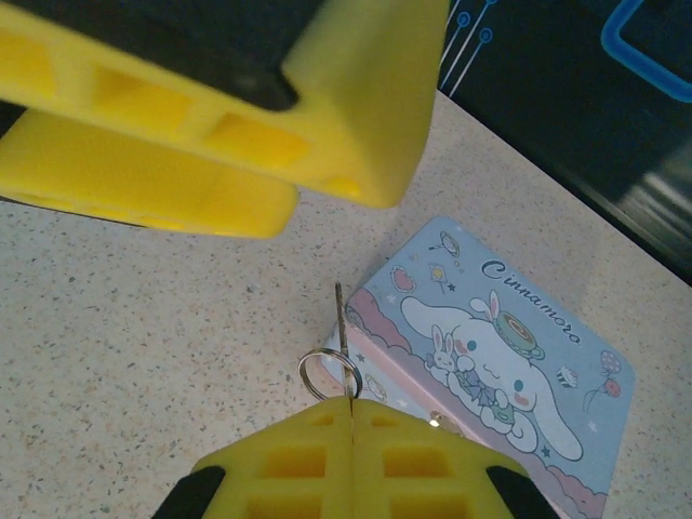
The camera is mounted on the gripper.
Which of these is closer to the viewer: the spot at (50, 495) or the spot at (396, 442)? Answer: The spot at (396, 442)
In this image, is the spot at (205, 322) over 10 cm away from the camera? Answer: Yes
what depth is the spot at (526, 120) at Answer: 56.3 cm
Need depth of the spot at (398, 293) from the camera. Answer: 25.8 cm
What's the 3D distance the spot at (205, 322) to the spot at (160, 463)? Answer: 9.0 cm
